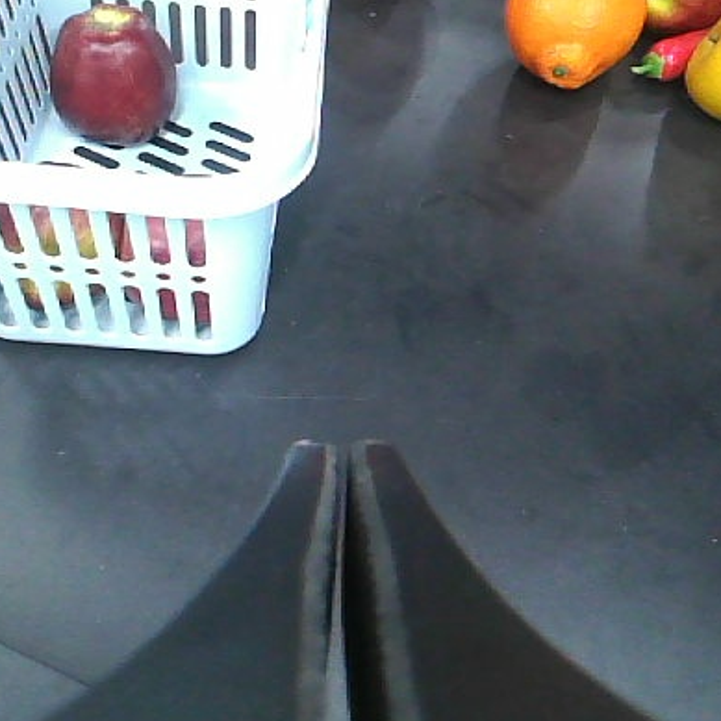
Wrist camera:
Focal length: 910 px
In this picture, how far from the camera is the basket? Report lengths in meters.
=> 0.439
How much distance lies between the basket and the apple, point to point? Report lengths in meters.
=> 0.141
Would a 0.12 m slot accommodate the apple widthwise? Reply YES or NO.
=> YES
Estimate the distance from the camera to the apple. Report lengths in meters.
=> 0.530
